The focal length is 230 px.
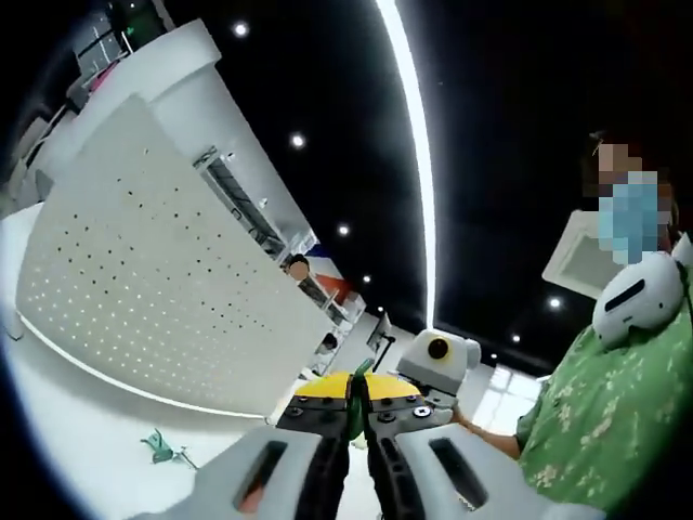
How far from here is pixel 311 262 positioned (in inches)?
166.66

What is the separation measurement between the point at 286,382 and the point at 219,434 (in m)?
0.27

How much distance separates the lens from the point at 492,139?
1600 mm

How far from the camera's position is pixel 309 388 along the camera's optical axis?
0.291 feet

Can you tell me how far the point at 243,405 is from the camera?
44.7 centimetres

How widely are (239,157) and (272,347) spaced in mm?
2789

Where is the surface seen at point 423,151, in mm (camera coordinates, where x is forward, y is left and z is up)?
(1539, -548, 874)

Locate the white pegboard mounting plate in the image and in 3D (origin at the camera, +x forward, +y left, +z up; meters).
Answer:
(162, 271), at (0.247, 0.274, -0.009)

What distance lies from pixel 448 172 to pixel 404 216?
37.27 inches

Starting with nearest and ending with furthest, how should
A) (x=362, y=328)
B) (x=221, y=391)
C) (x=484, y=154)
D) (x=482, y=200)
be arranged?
(x=221, y=391), (x=484, y=154), (x=482, y=200), (x=362, y=328)

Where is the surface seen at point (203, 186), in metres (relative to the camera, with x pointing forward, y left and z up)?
(0.265, 0.215, 0.113)

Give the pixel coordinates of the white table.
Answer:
[65,432]

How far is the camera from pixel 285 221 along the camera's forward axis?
11.321 feet

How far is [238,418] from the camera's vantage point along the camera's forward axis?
1.391 ft

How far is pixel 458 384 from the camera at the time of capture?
195 mm

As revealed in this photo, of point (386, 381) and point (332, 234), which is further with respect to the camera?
point (332, 234)

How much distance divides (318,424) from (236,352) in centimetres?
42.4

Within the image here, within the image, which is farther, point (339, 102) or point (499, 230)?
point (499, 230)

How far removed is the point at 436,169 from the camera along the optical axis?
2221 millimetres
